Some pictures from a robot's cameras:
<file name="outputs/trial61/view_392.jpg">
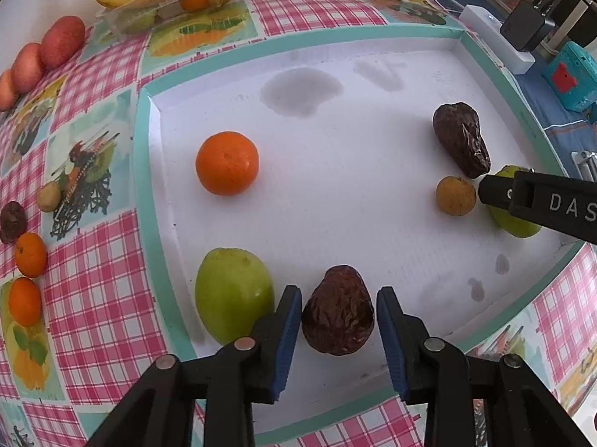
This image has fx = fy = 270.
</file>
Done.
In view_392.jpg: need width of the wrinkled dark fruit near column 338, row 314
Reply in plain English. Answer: It measures about 3.3 cm.
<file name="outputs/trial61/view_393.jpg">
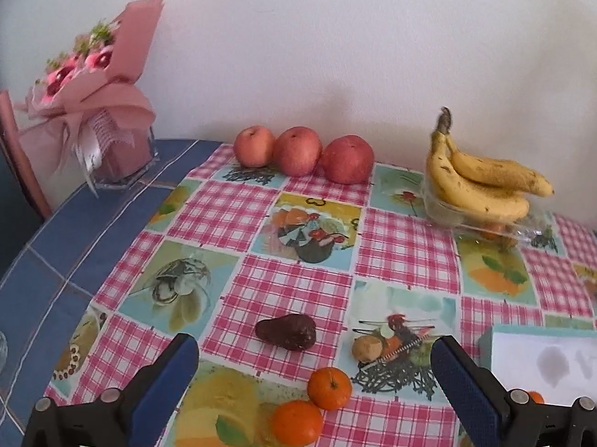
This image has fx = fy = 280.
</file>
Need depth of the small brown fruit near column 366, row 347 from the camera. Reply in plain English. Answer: It's 22.9 cm away.
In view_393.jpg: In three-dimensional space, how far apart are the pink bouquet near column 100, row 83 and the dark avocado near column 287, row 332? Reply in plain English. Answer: Looks like 39.5 cm.
